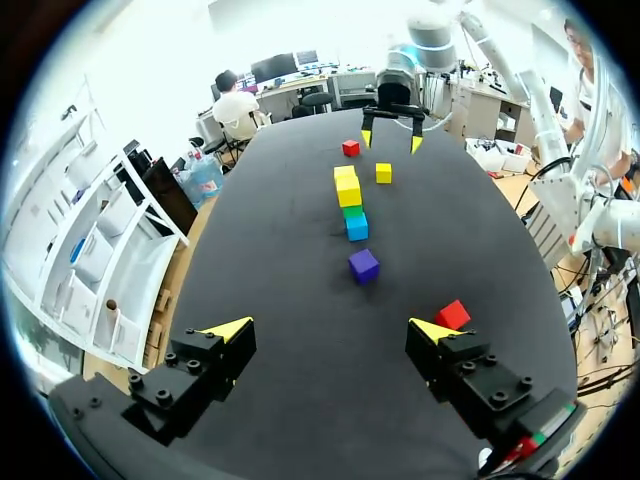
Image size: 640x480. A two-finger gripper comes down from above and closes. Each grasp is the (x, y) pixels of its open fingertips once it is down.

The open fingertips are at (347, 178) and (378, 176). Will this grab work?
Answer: No

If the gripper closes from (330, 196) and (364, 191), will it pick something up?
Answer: Yes

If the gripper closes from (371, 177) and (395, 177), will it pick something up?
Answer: Yes

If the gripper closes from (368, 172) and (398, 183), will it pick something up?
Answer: Yes

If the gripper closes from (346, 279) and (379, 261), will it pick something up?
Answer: Yes

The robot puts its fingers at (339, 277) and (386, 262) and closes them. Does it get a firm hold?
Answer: Yes

